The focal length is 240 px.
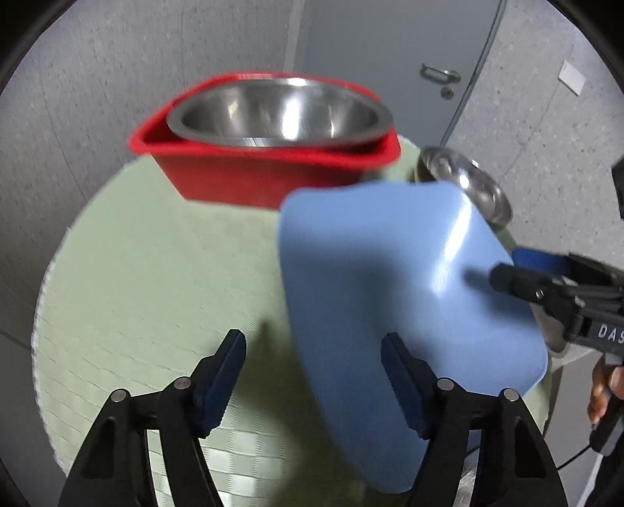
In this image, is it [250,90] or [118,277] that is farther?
[250,90]

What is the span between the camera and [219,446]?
0.115 meters

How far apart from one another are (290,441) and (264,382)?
4.4cm

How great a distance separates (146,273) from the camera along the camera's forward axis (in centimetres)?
16.8

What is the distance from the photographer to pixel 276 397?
14.0cm

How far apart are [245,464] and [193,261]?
156mm

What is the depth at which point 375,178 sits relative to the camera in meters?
0.275

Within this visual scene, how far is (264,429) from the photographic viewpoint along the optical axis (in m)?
0.127

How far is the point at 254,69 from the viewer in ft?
2.165

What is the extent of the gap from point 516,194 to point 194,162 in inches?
37.19

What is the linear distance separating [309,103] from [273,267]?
20.3cm

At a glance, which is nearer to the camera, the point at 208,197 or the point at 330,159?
the point at 330,159

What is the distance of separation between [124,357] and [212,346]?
0.074 meters

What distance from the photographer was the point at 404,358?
0.081 meters

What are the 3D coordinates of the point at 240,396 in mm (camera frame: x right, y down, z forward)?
(-46, 85, 137)

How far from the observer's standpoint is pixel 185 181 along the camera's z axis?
18.9cm

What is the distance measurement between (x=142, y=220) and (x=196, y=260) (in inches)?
3.29

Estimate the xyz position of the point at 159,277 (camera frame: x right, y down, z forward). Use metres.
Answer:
(-0.122, 0.011, 0.169)

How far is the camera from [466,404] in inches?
2.07

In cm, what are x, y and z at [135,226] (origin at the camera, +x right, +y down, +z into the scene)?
(-17.2, -3.7, 19.0)
